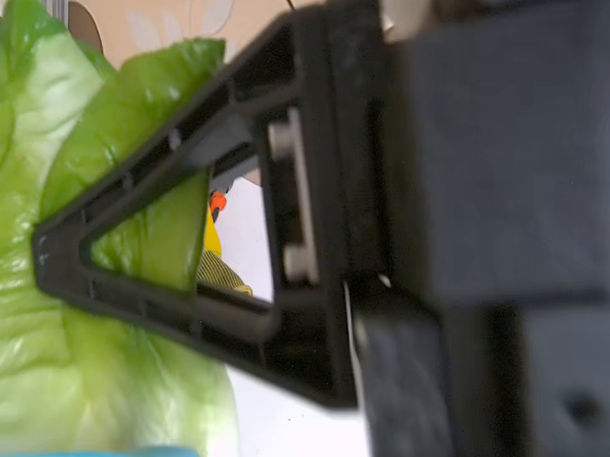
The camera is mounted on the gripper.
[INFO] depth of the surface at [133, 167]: 8 centimetres
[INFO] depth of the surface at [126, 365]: 9 centimetres
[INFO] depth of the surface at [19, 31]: 9 centimetres
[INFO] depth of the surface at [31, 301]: 9 centimetres
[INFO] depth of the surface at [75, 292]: 9 centimetres
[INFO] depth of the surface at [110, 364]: 9 centimetres
